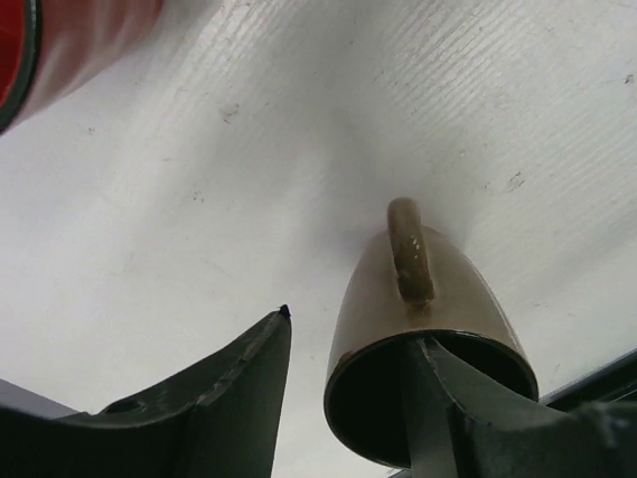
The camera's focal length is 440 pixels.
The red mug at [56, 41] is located 4.1 in from the end effector's fingertips.
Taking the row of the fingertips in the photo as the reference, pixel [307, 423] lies below it.
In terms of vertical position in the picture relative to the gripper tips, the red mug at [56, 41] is further up.
